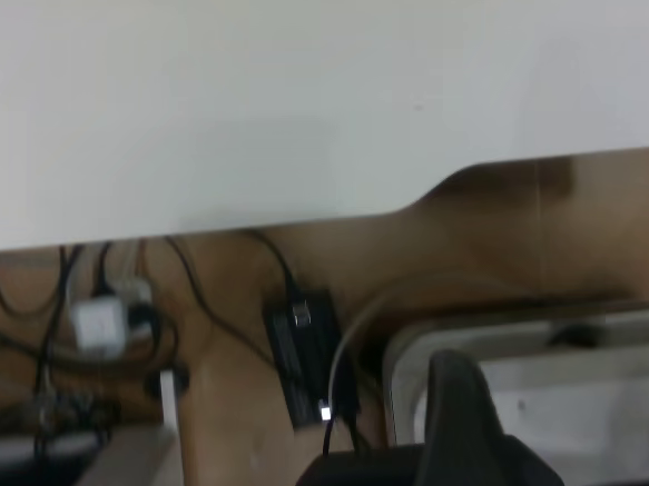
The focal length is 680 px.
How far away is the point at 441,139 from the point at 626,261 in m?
0.644

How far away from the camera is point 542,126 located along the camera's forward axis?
16.39 inches

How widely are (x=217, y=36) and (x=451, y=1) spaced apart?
0.460ft

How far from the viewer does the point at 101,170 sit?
0.406 metres

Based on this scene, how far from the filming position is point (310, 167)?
0.412 m

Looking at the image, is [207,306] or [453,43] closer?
[453,43]

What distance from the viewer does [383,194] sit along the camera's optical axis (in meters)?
0.415

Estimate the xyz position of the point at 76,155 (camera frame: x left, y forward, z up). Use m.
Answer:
(0.146, 0.405, 0.052)

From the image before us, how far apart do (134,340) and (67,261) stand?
0.449ft

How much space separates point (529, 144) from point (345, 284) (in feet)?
1.753

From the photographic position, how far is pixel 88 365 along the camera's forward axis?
0.921 m

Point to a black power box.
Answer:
(304,348)

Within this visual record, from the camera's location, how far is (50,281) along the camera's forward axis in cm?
92.5

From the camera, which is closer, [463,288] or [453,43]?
[453,43]

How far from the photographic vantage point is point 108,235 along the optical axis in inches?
16.09

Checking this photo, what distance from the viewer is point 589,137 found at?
16.46 inches

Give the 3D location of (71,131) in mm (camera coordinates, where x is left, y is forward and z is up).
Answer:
(148, 404, 66)
